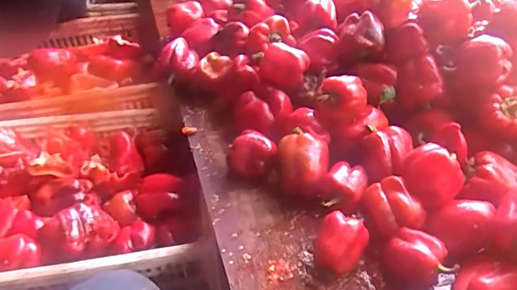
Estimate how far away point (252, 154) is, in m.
0.69
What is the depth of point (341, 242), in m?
0.57
